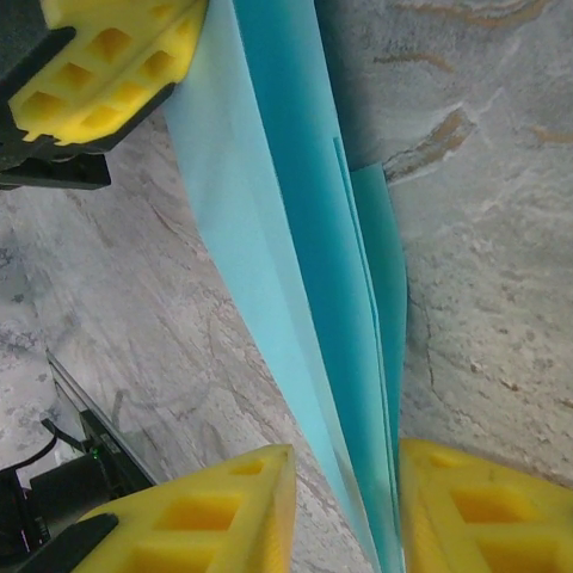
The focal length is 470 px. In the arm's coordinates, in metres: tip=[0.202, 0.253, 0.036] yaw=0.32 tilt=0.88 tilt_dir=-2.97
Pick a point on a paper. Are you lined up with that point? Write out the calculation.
Paper: pixel (336, 375)
Where the gripper would land, going straight down: (365, 453)
Error right in the image ≈ -0.010 m
Error up in the image ≈ 0.013 m
Image right, in the arm's axes = (cos(yaw), sin(yaw)) = (cos(0.32), sin(0.32)) = (0.949, 0.315)
Image up, in the arm's axes = (-sin(yaw), cos(yaw)) = (-0.315, 0.949)
Move = error right × image right + error up × image up = -0.010 × (0.949, 0.315) + 0.013 × (-0.315, 0.949) = (-0.014, 0.009) m
Goal = tip + move = (0.202, 0.253) + (-0.014, 0.009) = (0.188, 0.262) m
Length of the move = √((-0.014)² + 0.009²) = 0.017 m
Lined up (within 0.02 m)? 0.017 < 0.02, so yes
